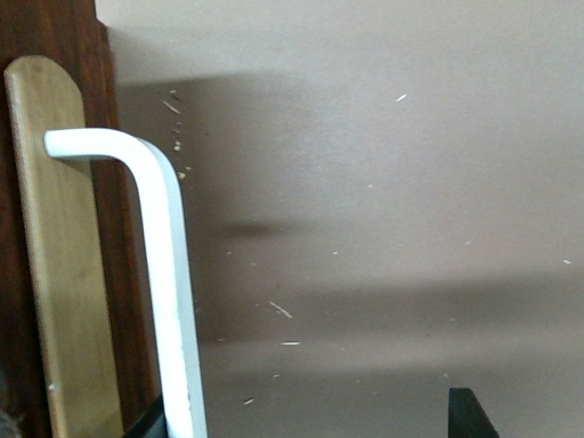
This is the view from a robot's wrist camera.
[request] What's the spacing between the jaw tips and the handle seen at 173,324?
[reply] 0.065 metres.
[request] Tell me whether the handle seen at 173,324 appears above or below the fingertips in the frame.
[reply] Above.
